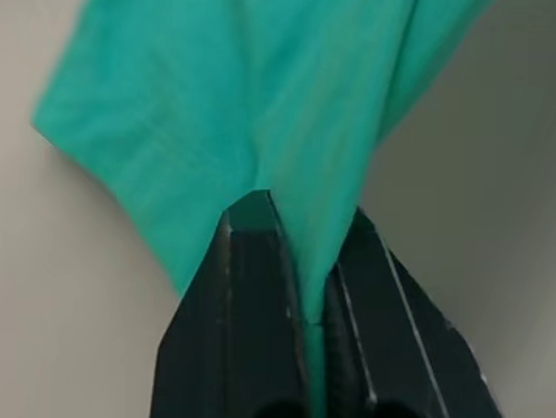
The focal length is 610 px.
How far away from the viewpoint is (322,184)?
78mm

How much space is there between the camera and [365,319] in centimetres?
6.5

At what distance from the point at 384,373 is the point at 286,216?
0.076ft

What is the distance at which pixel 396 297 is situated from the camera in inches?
2.67

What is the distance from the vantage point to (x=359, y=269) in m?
0.070

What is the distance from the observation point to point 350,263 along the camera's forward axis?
7.0 cm

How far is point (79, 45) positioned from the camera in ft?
0.708

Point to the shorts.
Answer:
[247, 22]

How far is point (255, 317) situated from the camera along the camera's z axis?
64 millimetres

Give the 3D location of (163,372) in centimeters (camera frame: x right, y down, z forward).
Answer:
(-1.2, 1.6, 6.2)

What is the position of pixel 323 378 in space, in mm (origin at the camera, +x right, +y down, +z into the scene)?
(5, 18, 67)

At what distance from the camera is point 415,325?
66mm
